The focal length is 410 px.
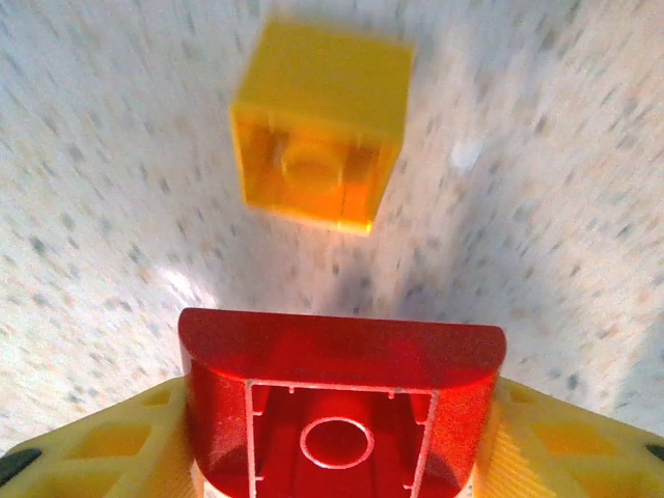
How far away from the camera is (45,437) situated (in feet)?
0.218

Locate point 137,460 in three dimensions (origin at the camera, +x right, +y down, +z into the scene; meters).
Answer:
(-0.029, 0.031, 0.060)

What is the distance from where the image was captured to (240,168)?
0.278 feet

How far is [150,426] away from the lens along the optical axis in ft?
0.228

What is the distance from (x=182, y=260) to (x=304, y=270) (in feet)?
0.110

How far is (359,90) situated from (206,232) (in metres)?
0.056

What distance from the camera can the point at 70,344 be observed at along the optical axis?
0.119 meters

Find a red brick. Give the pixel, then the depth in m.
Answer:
[337, 415], 0.069 m

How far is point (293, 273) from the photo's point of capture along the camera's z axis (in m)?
0.111

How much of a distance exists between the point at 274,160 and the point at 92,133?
5.1 centimetres

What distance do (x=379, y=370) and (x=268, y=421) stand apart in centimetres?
2.3

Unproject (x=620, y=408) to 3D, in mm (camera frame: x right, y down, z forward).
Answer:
(85, 46, 118)

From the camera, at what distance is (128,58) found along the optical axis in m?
0.098

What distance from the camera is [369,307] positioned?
0.370 feet

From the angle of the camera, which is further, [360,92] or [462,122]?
[462,122]

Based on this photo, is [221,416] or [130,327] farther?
[130,327]

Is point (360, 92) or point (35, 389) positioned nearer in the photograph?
point (360, 92)

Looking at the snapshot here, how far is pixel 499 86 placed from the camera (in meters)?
0.097
